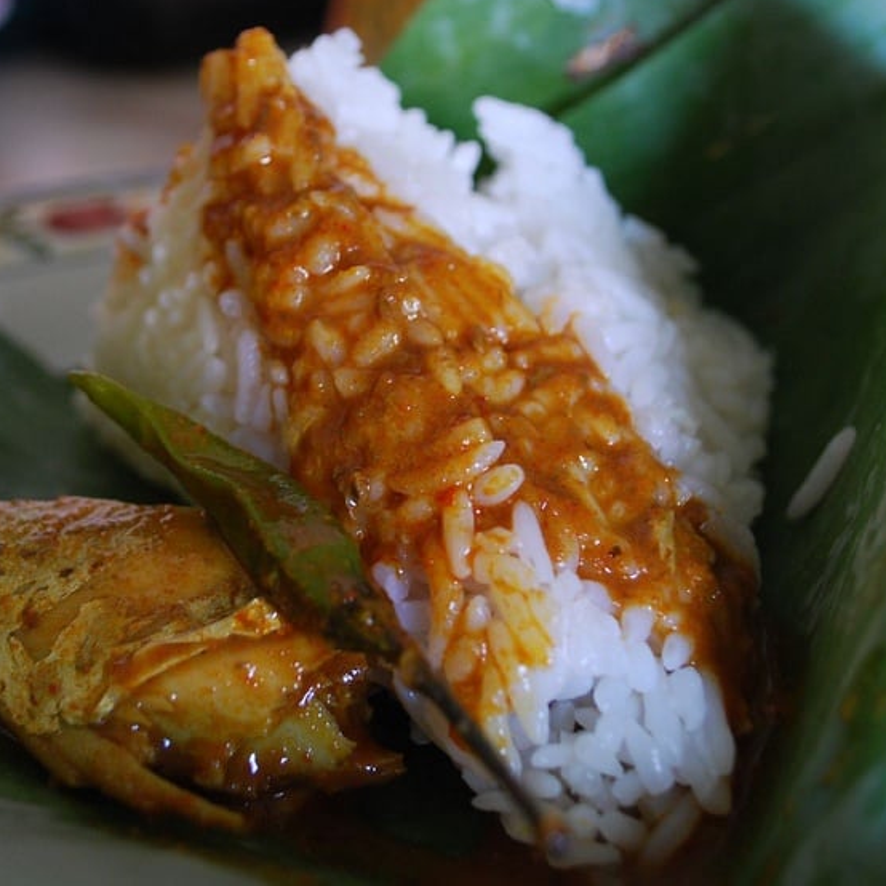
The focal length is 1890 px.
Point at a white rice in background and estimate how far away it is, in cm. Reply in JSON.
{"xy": [624, 320], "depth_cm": 24.9}
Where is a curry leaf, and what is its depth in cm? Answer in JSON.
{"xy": [296, 558], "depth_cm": 20.0}
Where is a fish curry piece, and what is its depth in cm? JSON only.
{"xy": [109, 650], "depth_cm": 20.5}
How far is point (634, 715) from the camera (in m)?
0.207
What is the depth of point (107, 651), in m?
0.205
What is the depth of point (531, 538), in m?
0.209
